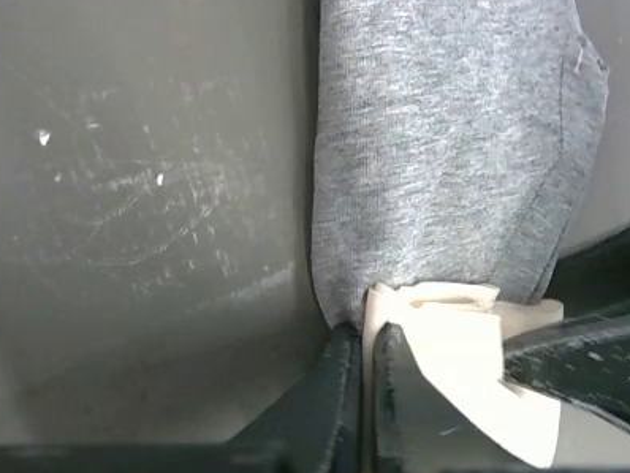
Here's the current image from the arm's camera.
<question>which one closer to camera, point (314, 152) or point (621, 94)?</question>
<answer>point (314, 152)</answer>
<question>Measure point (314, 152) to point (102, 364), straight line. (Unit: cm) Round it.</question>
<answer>6 cm</answer>
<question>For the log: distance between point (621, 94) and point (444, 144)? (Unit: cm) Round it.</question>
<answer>11 cm</answer>
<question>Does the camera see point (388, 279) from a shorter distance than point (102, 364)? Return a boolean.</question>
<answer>false</answer>
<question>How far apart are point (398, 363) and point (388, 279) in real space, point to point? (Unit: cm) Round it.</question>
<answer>4 cm</answer>
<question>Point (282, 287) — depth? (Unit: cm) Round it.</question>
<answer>14 cm</answer>
